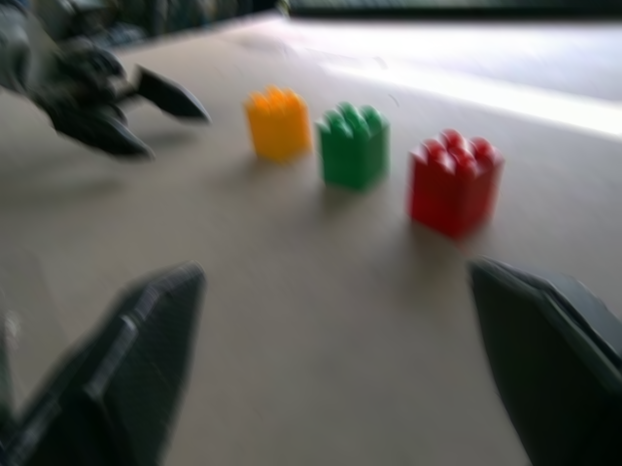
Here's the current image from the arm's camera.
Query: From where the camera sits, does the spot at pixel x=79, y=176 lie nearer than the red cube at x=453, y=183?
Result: no
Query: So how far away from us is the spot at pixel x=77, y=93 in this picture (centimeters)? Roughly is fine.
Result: around 29 cm
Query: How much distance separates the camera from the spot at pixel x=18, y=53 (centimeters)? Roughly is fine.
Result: around 30 cm
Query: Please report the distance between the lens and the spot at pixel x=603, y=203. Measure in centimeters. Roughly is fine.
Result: around 20 cm
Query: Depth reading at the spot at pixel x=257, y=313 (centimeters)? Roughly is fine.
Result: around 17 cm
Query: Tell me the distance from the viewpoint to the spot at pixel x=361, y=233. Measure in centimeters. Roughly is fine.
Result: around 21 cm
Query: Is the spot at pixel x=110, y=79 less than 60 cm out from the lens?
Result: yes
